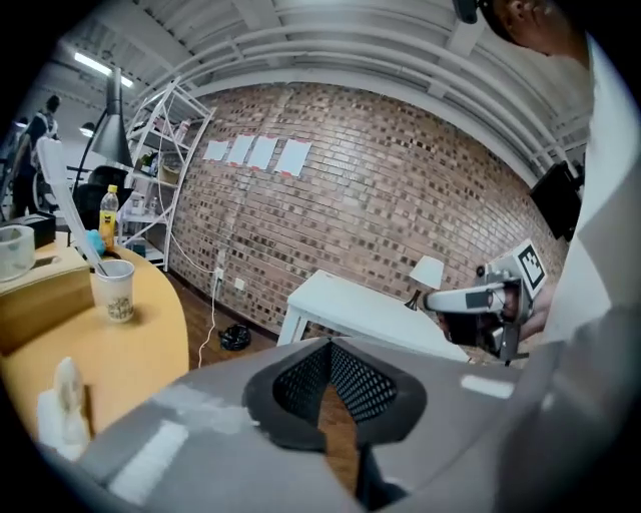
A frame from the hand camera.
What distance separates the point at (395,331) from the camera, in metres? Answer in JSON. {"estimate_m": 0.526}
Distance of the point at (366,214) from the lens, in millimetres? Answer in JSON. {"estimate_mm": 1017}
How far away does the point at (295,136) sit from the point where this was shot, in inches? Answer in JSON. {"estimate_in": 40.1}
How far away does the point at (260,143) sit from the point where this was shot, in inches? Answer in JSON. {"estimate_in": 41.7}
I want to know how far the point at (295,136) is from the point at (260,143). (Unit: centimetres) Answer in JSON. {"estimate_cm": 32.1}
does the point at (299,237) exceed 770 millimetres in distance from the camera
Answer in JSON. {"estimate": true}
